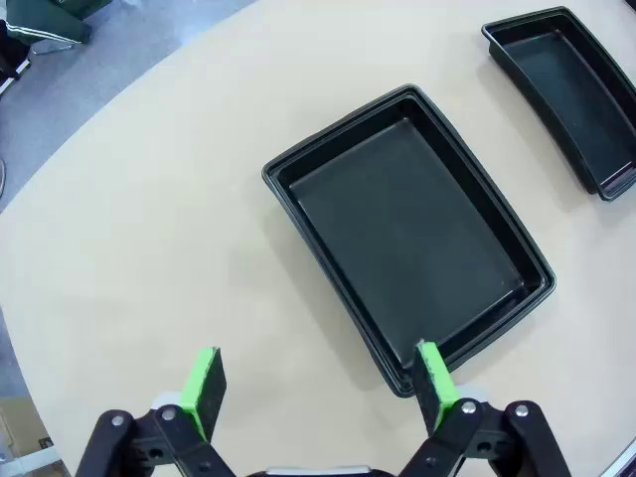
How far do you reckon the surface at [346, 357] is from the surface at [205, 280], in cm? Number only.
12.5
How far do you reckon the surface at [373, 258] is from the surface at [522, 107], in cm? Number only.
19.6
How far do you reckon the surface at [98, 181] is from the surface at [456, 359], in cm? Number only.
34.9
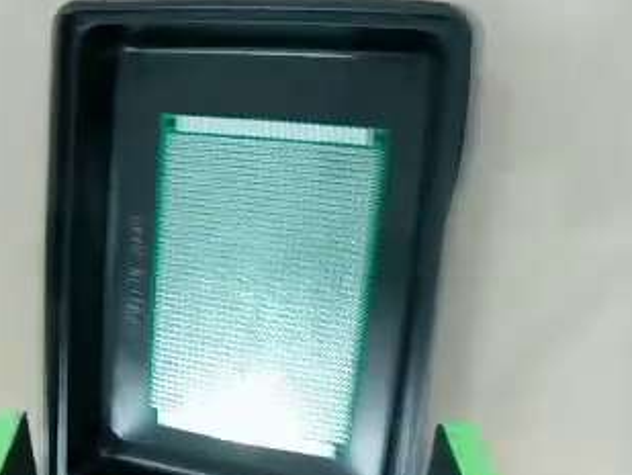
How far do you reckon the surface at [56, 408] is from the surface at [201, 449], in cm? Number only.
5.9
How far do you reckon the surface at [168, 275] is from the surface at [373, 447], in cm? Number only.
9.9
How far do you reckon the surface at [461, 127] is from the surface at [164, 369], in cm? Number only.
14.5
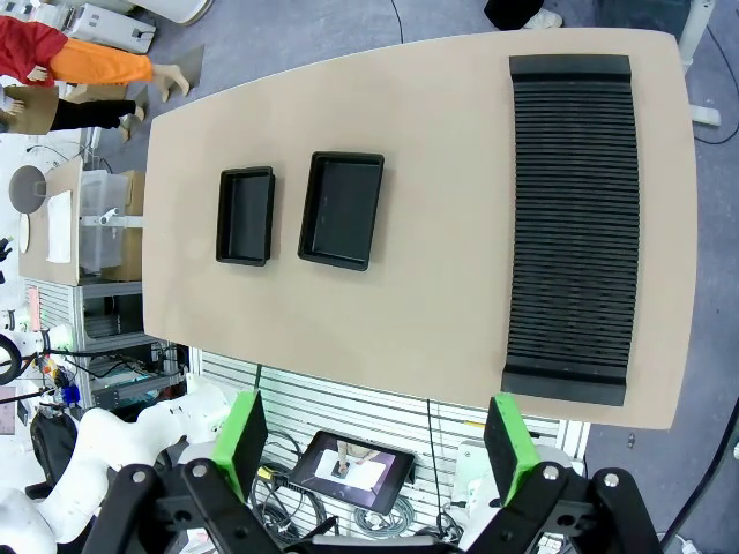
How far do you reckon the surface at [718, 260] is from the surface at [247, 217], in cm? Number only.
148.7
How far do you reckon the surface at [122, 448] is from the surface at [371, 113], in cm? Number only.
84.6
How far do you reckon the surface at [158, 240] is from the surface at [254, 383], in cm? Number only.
44.3
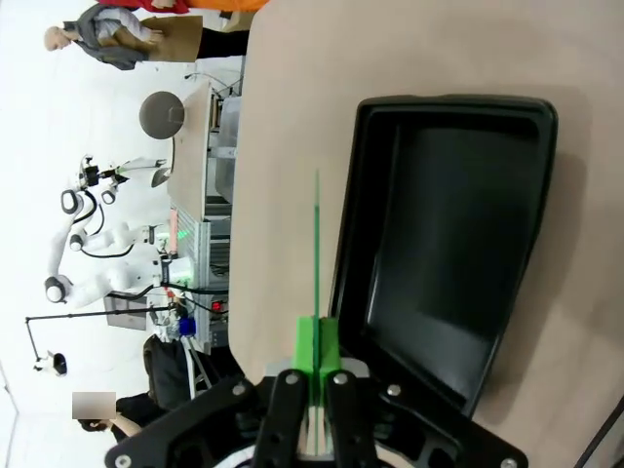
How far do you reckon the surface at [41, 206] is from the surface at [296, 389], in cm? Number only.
281.7
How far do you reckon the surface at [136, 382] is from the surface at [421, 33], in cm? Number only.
318.2
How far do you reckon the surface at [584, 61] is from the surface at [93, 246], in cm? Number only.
245.9
